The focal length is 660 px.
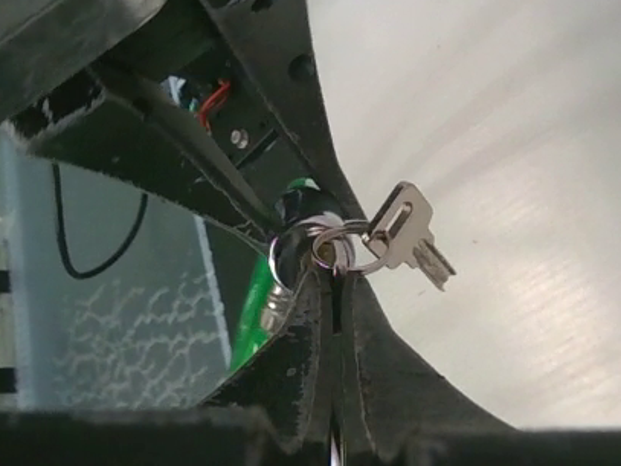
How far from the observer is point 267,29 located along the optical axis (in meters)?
0.14

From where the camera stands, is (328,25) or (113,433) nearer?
(113,433)

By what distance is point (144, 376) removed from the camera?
54.7 centimetres

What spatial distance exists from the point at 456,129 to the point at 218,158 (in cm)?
20.1

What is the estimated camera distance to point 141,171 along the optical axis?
158mm

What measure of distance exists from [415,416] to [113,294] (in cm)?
56.2

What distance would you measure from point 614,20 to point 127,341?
454mm

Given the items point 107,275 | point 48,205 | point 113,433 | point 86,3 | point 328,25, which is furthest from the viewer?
point 48,205

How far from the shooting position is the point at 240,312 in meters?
0.46

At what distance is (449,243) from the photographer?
1.130 feet

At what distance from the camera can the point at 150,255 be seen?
565 mm

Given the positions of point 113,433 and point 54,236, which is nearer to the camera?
point 113,433

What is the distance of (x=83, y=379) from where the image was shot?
0.63m

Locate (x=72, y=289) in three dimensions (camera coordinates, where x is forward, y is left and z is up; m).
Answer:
(0.671, 0.237, -0.056)

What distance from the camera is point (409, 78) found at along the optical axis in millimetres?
377

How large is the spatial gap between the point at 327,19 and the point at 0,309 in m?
0.59

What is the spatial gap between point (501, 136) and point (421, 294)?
0.305ft

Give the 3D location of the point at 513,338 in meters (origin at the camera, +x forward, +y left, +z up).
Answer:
(0.311, -0.097, -0.050)

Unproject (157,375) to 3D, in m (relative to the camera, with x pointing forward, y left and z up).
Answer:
(0.534, 0.121, -0.112)

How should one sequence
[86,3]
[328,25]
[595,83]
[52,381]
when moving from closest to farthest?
[86,3], [595,83], [328,25], [52,381]

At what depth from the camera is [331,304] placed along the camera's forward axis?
0.12 m

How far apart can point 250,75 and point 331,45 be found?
0.29 metres

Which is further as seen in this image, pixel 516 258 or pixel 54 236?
pixel 54 236
